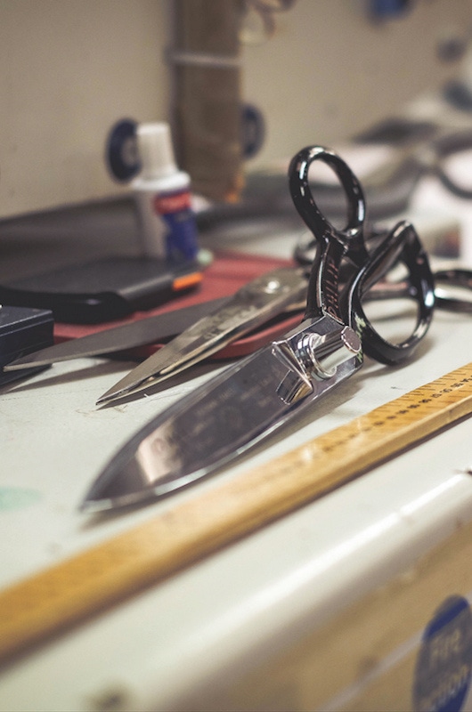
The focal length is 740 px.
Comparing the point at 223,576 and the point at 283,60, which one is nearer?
the point at 223,576

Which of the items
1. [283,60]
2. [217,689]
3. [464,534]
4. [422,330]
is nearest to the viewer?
[217,689]

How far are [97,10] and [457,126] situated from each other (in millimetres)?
721

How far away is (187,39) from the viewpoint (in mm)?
637

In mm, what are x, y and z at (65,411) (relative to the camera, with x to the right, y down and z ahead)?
(-86, 28, 374)

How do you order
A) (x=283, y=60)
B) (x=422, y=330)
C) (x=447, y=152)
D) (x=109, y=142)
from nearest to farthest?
(x=422, y=330)
(x=109, y=142)
(x=283, y=60)
(x=447, y=152)

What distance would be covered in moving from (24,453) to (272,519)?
0.40 ft

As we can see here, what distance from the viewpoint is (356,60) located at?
83 cm

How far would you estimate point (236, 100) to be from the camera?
67cm

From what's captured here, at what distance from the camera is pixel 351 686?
10.6 inches

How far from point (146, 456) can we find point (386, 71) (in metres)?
0.73

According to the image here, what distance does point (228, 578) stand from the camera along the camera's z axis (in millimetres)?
252

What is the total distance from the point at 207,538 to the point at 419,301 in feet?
0.82

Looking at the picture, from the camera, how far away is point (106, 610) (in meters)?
0.24

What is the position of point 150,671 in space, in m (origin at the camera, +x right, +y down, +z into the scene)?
(-0.03, 0.09, 0.22)

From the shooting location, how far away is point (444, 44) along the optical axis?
95 cm

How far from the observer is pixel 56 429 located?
0.35 m

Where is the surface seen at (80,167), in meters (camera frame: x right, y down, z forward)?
(-0.13, -0.15, 0.60)

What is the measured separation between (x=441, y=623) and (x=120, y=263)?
351mm

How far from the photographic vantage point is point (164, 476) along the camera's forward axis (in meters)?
0.28

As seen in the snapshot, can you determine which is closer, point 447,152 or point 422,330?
point 422,330

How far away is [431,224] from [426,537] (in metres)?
0.51

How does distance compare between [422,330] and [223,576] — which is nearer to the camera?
[223,576]
